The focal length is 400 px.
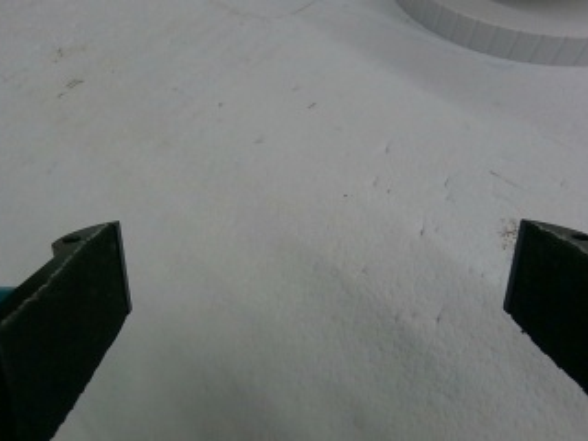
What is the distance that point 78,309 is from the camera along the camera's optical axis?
7.1 centimetres

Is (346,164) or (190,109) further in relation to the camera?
(190,109)

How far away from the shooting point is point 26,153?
7.02 inches

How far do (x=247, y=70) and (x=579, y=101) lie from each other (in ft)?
0.516

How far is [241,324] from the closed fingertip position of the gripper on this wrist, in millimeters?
41

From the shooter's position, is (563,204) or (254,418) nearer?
(254,418)

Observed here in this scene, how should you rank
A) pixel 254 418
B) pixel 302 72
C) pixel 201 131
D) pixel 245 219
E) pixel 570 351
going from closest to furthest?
pixel 570 351, pixel 254 418, pixel 245 219, pixel 201 131, pixel 302 72

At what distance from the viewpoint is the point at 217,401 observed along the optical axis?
121mm

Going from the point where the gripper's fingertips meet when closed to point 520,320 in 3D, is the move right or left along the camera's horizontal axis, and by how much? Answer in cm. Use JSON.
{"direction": "right", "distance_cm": 4.8}

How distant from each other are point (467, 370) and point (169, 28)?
0.228 meters

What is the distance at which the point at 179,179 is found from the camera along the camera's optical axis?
168 mm

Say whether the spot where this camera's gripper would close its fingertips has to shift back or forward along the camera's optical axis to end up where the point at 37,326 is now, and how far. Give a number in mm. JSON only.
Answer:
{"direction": "back", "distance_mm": 52}

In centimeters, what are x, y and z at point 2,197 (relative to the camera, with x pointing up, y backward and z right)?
(1.0, -16.5, -12.6)

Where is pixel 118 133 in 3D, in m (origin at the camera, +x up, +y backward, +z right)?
(0.041, -0.184, -0.083)

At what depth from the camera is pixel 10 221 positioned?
158 millimetres

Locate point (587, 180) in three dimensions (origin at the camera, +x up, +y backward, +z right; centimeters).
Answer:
(1.6, -16.3, 11.6)

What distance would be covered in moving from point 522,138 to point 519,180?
2.5cm

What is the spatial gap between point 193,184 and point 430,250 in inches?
3.82

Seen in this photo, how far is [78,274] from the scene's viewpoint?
2.82 inches

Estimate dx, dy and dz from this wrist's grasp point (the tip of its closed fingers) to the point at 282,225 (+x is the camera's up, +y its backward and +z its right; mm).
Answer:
(5, -42, -8)

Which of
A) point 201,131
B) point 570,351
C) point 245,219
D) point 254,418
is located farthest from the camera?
point 201,131

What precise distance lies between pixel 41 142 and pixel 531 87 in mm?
233

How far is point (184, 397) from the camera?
0.398ft

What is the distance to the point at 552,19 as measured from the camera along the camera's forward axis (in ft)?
0.650

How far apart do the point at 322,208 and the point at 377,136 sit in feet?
0.150

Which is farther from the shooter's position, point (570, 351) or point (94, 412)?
point (94, 412)

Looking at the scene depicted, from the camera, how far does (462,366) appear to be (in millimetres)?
126
